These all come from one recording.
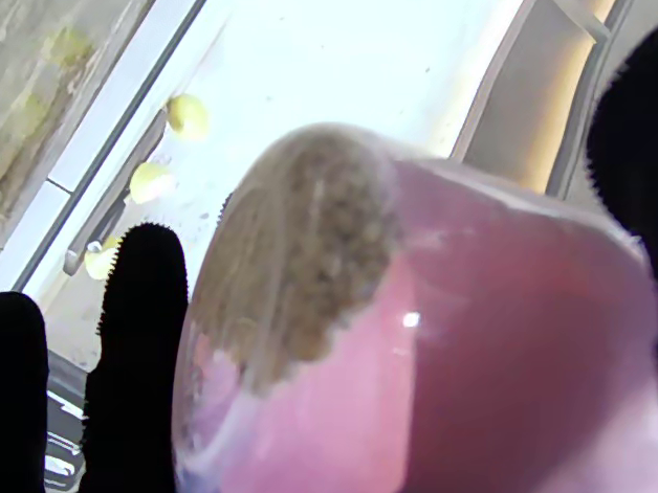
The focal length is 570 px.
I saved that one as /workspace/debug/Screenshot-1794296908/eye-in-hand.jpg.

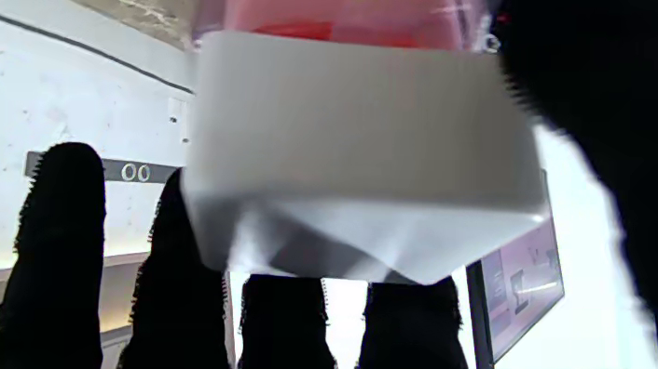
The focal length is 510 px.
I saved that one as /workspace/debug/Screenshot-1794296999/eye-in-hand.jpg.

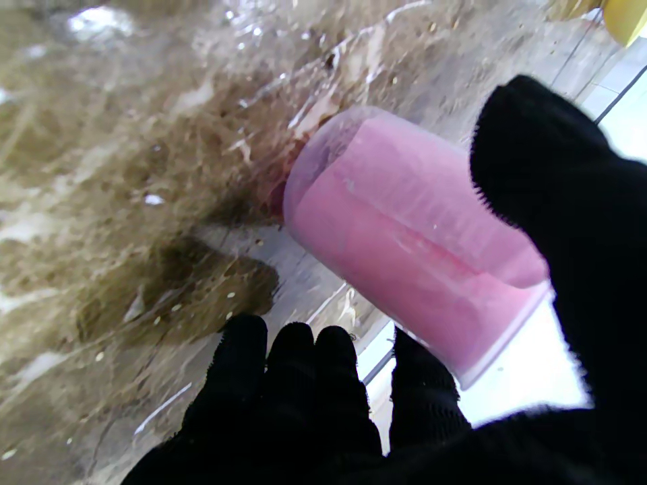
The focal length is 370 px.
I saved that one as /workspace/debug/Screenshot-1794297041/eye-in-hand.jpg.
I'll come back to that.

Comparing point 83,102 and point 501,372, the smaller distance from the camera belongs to point 83,102.
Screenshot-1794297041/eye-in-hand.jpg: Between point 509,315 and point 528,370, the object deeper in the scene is point 528,370.
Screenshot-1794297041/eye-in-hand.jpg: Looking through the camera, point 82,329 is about 98 mm away.
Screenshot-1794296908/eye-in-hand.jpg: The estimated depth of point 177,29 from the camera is 553 mm.
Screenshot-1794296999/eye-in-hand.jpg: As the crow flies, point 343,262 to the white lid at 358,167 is 30 mm.
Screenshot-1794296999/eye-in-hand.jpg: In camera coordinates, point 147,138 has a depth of 852 mm.
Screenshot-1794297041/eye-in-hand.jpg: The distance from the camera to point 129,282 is 100 mm.
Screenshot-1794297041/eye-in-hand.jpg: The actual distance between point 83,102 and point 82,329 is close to 59 mm.
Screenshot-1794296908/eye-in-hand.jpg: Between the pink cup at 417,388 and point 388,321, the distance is 9 mm.
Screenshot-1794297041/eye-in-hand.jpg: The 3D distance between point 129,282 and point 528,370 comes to 511 mm.
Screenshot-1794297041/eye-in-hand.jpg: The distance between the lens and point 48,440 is 113 mm.
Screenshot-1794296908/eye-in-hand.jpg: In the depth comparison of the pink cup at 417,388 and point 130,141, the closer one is the pink cup at 417,388.
